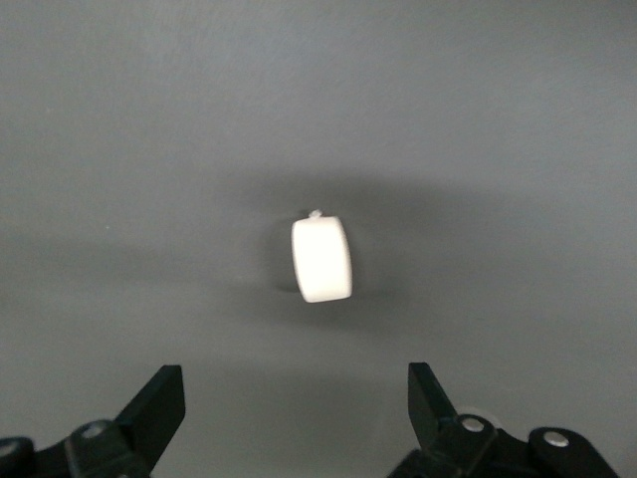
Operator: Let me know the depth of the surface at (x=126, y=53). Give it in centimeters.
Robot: roughly 24.7 cm
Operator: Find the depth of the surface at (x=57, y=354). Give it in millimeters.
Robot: roughly 321 mm
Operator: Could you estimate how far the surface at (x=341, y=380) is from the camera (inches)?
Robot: roughly 13.5 in
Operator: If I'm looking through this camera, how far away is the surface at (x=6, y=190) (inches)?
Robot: roughly 10.8 in
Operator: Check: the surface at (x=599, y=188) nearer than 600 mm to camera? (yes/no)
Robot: yes
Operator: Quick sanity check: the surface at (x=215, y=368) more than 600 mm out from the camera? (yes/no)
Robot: no
